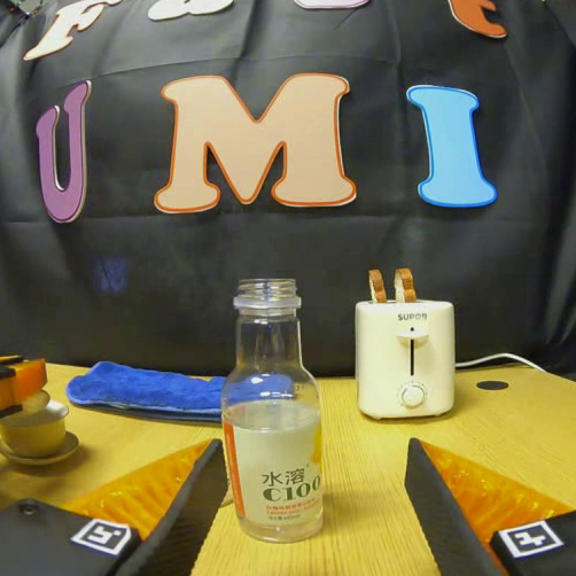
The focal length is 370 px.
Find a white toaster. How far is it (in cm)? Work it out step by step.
Position in the image: (403, 357)
Opposite edges: (355, 344), (456, 344)
Size in pixels = 456 − 355 = 101 px
Actual size ≈ 12.6 cm
Depth = focal length × actual size / size in pixels = 370 × 12.6 / 101 = 46.2 cm
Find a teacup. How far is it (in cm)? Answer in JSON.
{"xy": [33, 432], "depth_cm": 23.1}
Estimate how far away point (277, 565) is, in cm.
16.3
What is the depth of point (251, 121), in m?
0.615
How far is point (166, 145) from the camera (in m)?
0.619
